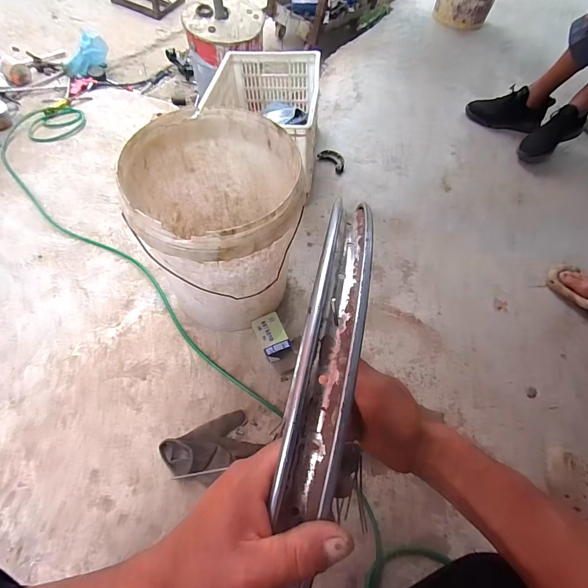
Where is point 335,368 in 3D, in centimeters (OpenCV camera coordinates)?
(2.9, 5.1, 23.9)

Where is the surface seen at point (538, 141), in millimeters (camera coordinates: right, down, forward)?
(823, -516, 1177)

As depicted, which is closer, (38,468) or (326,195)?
(38,468)

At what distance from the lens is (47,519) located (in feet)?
1.971

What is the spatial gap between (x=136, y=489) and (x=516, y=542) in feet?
1.981

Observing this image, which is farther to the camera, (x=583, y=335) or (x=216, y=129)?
(x=583, y=335)

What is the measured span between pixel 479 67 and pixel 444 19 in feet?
1.306

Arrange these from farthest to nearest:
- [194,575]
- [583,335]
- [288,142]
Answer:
1. [583,335]
2. [288,142]
3. [194,575]

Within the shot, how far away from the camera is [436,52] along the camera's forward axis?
158.6cm

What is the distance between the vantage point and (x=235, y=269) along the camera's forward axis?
1.895ft

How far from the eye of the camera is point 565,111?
3.792ft

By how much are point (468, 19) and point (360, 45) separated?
1.925 ft

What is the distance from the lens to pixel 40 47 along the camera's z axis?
1.584m

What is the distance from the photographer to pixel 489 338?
0.841m

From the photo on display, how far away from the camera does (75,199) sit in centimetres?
102.8

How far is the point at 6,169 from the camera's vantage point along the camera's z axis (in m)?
1.128

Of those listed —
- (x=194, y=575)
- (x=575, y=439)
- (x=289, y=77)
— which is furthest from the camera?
(x=289, y=77)

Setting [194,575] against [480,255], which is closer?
[194,575]

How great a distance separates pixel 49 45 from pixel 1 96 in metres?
0.441

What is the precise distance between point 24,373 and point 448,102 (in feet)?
5.289

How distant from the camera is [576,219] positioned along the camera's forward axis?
3.594 feet

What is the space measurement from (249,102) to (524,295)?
1038mm

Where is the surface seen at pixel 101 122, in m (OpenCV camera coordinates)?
(-0.693, -0.616, 1.254)
